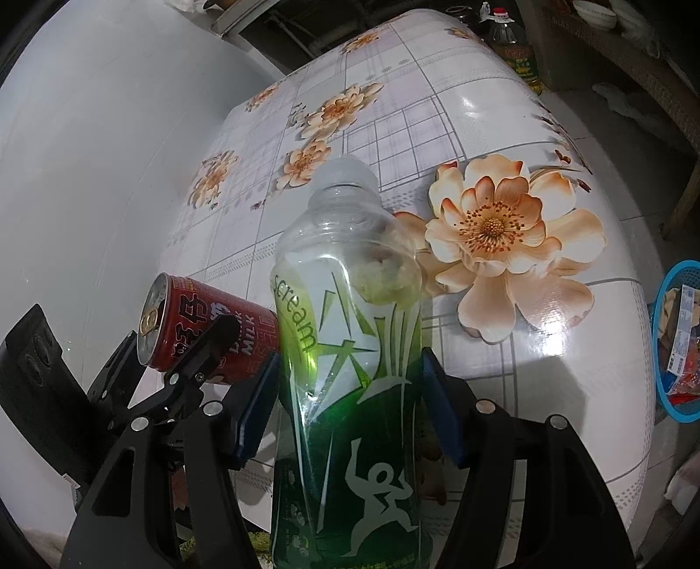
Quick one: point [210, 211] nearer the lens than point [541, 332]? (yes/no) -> No
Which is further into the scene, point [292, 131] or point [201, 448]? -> Point [292, 131]
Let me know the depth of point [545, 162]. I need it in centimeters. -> 11.4 centimeters
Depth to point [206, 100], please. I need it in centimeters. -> 55.8 centimeters
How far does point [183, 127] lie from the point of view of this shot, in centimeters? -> 49.6 centimeters
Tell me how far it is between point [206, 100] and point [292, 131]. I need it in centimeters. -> 53.8 centimeters
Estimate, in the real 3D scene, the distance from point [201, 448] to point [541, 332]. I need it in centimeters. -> 13.6 centimeters
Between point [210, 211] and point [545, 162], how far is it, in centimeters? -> 41.2 centimeters
